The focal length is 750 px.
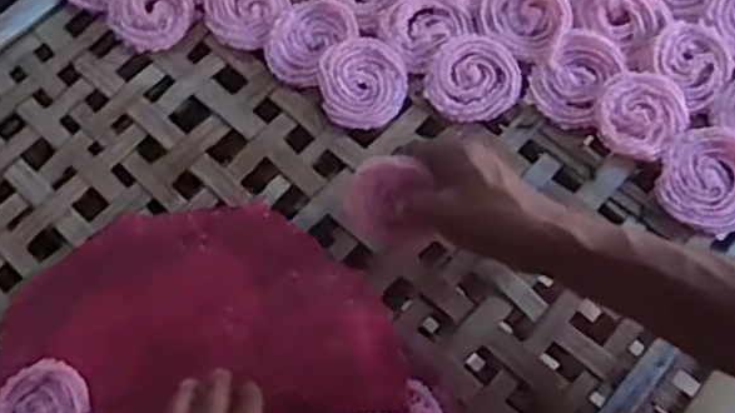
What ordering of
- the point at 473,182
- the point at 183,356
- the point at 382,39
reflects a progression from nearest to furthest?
the point at 473,182
the point at 183,356
the point at 382,39

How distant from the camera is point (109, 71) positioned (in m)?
0.648

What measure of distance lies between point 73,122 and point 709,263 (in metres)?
0.504

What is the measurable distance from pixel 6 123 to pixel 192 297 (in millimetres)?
226

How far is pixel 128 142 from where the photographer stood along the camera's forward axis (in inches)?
24.81

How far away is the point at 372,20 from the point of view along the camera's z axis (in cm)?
62.7

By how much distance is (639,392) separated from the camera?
0.503 meters

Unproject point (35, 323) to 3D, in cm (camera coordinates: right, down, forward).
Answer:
(-24.5, 8.7, 57.8)

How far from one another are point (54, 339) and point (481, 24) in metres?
0.413

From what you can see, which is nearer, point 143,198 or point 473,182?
point 473,182

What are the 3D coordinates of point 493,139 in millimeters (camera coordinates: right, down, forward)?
(101, -53, 588)

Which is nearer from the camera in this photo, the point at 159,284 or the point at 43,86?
the point at 159,284

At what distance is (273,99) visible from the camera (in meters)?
0.623

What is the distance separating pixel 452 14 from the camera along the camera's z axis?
623mm

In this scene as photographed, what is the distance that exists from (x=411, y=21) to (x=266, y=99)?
137 mm

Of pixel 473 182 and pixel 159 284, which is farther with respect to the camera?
pixel 159 284

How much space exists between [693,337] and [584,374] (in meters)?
0.094

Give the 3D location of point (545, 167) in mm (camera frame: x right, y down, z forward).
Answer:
(142, -31, 583)

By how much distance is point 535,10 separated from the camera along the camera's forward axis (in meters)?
0.615

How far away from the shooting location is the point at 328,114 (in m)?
0.609

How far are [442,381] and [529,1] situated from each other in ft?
1.045

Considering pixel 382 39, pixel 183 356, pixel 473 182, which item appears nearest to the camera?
pixel 473 182

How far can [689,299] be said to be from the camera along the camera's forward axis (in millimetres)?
433
